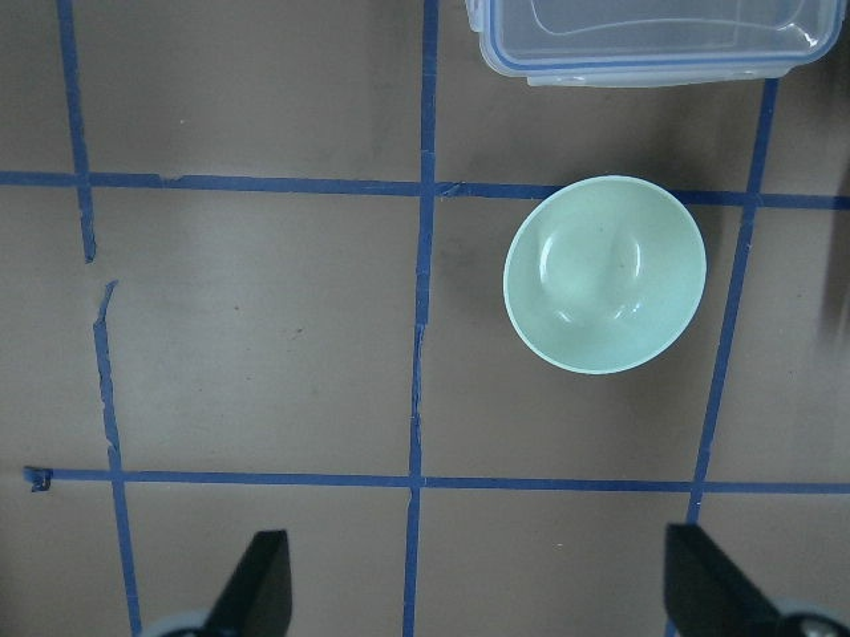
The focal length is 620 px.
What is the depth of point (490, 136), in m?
0.44
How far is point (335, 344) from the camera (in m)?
0.48
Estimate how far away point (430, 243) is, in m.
0.46
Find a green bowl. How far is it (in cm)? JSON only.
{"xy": [603, 284], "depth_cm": 46.3}
